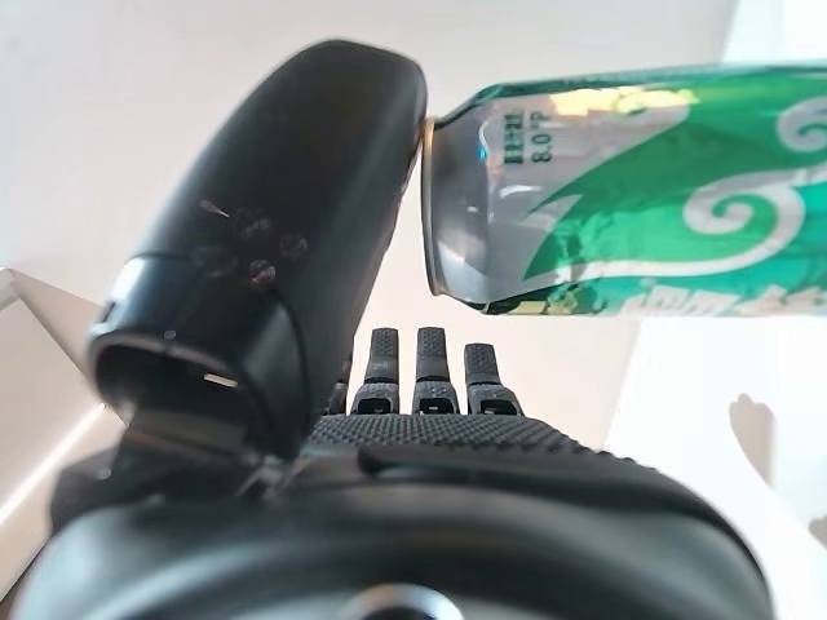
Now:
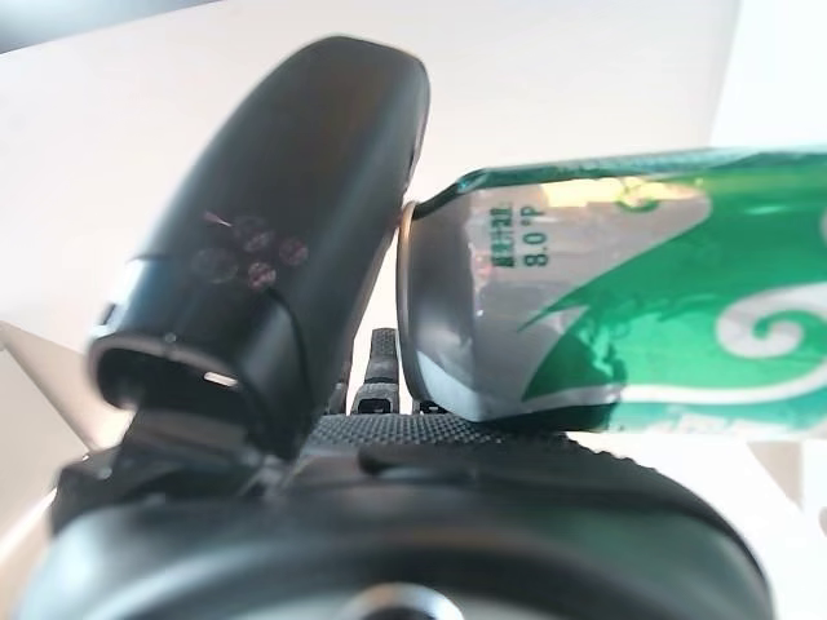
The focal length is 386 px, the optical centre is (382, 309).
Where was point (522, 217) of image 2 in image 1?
[531, 122]
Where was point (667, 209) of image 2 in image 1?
[652, 114]
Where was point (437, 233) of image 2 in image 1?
[457, 139]
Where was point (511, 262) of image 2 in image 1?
[520, 160]
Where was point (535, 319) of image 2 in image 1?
[538, 207]
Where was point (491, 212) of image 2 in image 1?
[505, 117]
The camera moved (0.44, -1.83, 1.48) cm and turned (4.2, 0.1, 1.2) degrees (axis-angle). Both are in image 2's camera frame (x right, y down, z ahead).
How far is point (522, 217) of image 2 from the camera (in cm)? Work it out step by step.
In image 1: (531, 122)
Lens distortion: small
Corrected for the turn = (531, 122) rotated by (-4.2, -0.1, -1.2) degrees = (522, 153)
Parallax in y = 153 - 217 = -64 px
Pixels from centre = 153 - 309 = -156 px
Depth = (focal length · move down - pixels from centre · move ahead) / parallax = (386 · (-1.83) - (-156) · 1.48) / (-64) = (-706.38 - (-230.88)) / (-64) = -475.5 / (-64) = 7.4 cm
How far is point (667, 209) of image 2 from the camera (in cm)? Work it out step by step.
In image 1: (652, 114)
Lens distortion: small
Corrected for the turn = (652, 114) rotated by (-4.2, -0.1, -1.2) degrees = (638, 143)
Parallax in y = 143 - 209 = -66 px
Pixels from centre = 143 - 309 = -166 px
Depth = (focal length · move down - pixels from centre · move ahead) / parallax = (386 · (-1.83) - (-166) · 1.48) / (-66) = (-706.38 - (-245.68)) / (-66) = -460.7 / (-66) = 7.0 cm
